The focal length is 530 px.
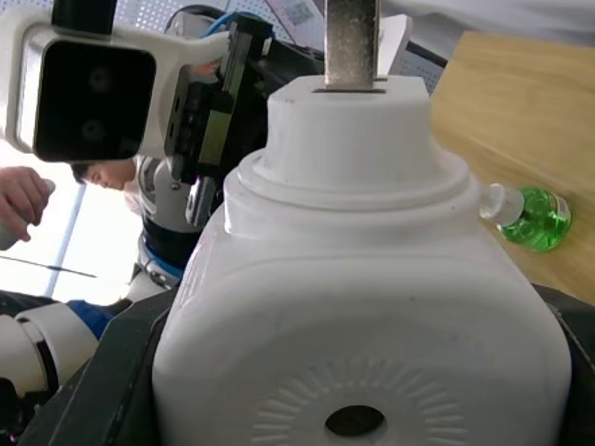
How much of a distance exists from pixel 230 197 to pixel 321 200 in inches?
0.61

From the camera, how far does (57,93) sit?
0.160 meters

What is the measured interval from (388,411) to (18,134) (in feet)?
0.487

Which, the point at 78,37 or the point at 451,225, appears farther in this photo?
the point at 78,37

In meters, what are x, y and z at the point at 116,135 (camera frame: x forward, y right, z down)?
(0.177, -0.061, -0.029)

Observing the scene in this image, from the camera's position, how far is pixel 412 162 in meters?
0.068

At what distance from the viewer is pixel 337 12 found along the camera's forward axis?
7.3 centimetres

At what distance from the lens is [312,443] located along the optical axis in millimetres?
72

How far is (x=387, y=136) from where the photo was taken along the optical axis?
2.58 inches

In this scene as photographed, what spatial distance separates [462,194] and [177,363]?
0.143 feet

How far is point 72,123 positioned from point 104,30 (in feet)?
0.102

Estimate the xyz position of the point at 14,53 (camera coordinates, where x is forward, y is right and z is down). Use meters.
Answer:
(0.158, -0.086, -0.051)

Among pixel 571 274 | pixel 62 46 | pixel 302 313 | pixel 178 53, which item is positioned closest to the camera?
pixel 302 313

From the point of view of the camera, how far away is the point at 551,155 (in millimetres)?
395

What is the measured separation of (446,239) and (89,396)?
0.162 feet

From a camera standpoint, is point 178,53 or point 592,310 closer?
point 592,310

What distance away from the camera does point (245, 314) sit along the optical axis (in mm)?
62

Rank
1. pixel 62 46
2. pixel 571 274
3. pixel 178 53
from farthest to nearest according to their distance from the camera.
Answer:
pixel 571 274
pixel 178 53
pixel 62 46

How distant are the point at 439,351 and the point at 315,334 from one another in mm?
16

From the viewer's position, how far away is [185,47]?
183mm

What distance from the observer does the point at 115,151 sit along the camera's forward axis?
0.180 meters

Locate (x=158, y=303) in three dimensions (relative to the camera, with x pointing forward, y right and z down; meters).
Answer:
(0.083, -0.022, 0.013)

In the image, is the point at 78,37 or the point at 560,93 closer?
the point at 78,37
